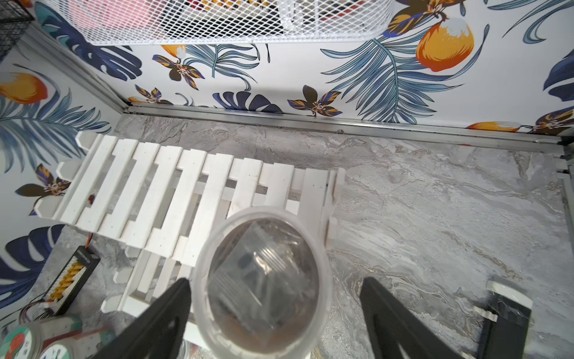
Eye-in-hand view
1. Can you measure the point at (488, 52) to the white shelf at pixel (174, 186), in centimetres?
approx 49.0 centimetres
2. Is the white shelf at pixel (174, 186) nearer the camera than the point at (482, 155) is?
yes
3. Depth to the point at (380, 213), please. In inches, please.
Its depth is about 16.4 inches.
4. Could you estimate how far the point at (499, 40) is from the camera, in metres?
Somewhere near 0.299 metres.
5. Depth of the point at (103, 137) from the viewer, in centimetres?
The depth is 24.4 centimetres.
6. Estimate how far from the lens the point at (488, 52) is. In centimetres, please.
About 31.4 centimetres.
